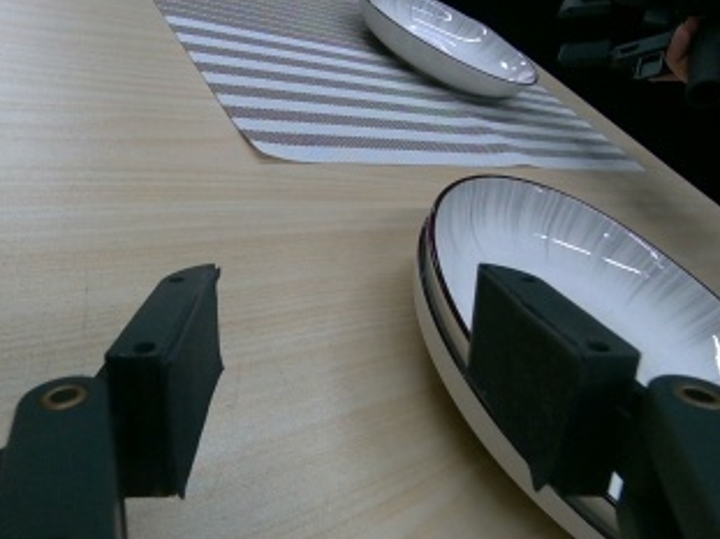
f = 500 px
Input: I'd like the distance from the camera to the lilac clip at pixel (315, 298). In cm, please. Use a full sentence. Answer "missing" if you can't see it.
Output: missing
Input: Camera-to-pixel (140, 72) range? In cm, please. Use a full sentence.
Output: Pixel (140, 72) lies at roughly 24 cm from the camera.
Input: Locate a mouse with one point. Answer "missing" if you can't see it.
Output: missing
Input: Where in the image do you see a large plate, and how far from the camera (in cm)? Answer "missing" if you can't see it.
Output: (628, 292), 27 cm
